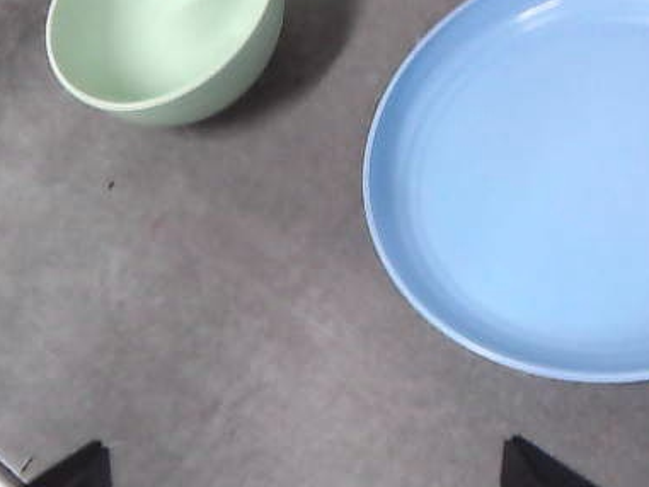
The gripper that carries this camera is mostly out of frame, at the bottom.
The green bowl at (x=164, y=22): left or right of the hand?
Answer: left
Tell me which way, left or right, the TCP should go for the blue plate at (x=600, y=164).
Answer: right
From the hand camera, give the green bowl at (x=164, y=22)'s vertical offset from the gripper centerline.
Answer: up 4.9 cm
